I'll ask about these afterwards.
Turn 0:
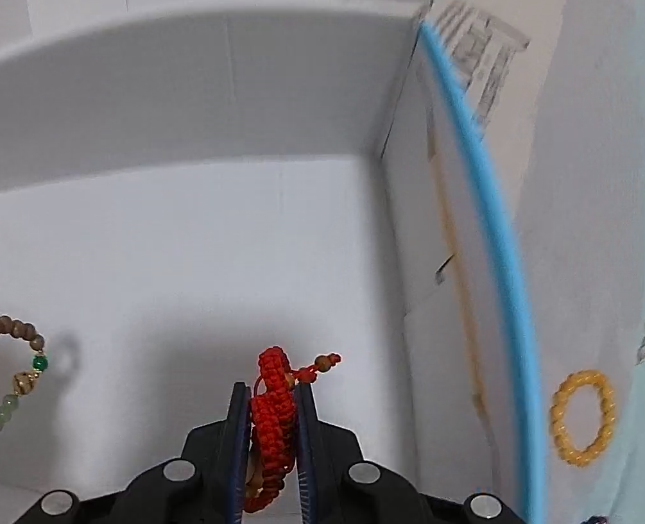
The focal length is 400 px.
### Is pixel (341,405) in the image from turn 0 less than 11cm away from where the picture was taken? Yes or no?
no

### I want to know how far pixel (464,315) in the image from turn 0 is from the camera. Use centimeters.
about 14.6cm

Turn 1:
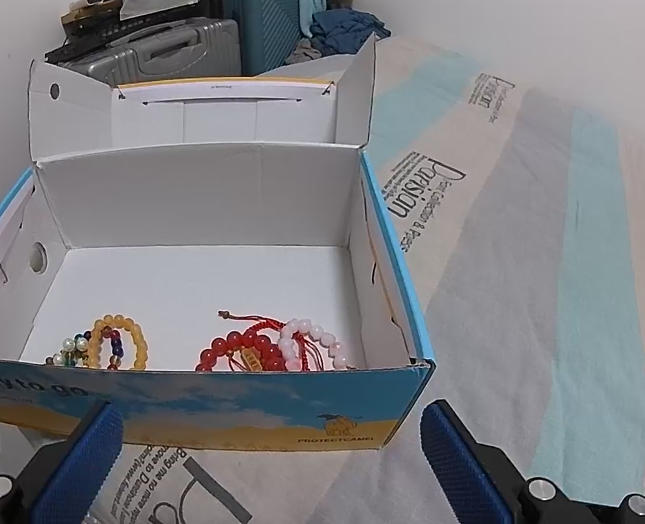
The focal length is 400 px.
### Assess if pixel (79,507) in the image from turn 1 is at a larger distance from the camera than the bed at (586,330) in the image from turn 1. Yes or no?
no

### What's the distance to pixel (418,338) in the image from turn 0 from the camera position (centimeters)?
about 20.3cm

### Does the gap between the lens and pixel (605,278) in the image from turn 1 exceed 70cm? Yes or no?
no

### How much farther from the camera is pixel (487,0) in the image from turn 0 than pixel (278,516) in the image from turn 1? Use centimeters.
16.6cm

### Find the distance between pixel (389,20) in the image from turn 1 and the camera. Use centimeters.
about 113.4cm

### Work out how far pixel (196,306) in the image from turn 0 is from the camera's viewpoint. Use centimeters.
about 22.0cm

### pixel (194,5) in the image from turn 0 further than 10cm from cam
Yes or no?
yes

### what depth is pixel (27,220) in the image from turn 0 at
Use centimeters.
about 23.2cm

